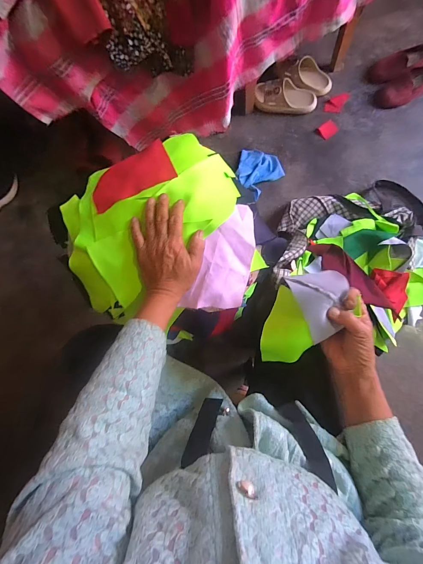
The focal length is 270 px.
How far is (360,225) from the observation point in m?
0.806

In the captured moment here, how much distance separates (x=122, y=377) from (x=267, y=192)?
0.790 metres

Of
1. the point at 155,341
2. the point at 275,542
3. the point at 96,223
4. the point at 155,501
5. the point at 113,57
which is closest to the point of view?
the point at 275,542

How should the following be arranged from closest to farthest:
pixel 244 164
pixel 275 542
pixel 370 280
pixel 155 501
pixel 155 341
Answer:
pixel 275 542 < pixel 155 501 < pixel 155 341 < pixel 370 280 < pixel 244 164

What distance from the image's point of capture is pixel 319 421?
0.403 metres

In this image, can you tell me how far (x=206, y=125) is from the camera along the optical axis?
0.777 metres

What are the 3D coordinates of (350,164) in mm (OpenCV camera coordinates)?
(470, -396, 918)

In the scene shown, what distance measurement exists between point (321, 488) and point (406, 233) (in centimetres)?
76.9

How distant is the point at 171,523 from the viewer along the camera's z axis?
0.750 ft

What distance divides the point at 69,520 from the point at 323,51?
1.361 metres

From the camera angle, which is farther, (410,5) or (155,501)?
(410,5)

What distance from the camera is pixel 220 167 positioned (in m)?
0.461

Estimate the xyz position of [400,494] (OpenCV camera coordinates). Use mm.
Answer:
(224, 252, 323)

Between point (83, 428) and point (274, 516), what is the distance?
19.0cm

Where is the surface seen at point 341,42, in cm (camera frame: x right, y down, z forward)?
(41.6, -76.8, 87.1)

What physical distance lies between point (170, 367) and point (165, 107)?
0.673 metres

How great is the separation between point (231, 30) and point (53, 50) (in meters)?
0.360

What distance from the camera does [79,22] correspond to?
47.9cm

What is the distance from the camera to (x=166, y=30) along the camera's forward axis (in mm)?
580

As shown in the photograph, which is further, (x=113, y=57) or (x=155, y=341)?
(x=113, y=57)

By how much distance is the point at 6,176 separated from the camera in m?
0.987

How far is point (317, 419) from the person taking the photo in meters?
0.406
